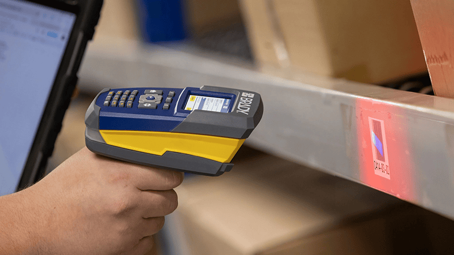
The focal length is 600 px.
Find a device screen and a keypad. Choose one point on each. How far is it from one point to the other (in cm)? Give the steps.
Device screen: pixel (207, 103), depth ~ 51.5 cm
Keypad: pixel (143, 100), depth ~ 51.8 cm
Difference in the image plane ~ 5.6 cm
Depth difference = 51.8 - 51.5 = 0.3 cm
Total distance = sqrt(difference in the image plane**2 + depth difference**2) = sqrt(5.6**2 + 0.3**2) = 5.6 cm
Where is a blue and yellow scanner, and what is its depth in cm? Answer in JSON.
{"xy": [173, 126], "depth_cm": 49.9}
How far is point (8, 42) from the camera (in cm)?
67.1
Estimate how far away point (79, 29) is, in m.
0.682
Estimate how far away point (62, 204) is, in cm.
53.2
